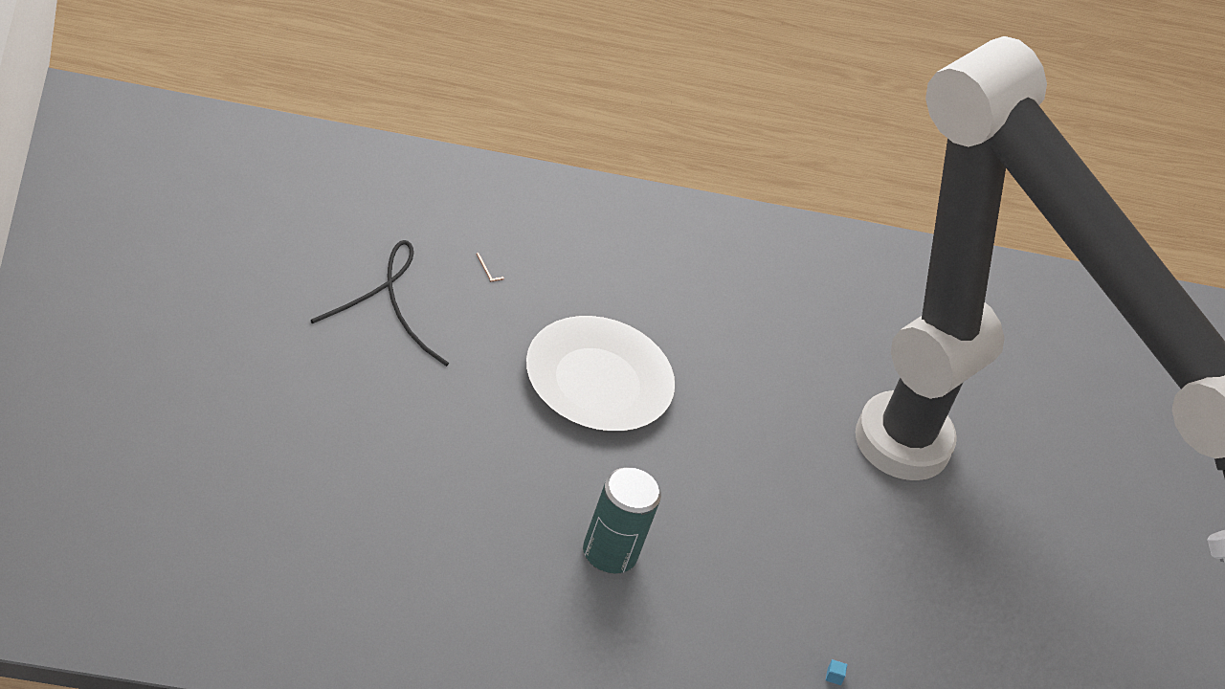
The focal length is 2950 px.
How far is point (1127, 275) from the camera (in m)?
3.29
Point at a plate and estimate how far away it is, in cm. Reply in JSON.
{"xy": [600, 373], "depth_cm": 361.6}
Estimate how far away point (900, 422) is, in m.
3.59
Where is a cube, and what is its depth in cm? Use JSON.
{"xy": [835, 672], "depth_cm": 336.7}
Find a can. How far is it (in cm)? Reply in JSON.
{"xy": [621, 520], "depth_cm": 333.9}
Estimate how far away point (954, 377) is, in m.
3.48
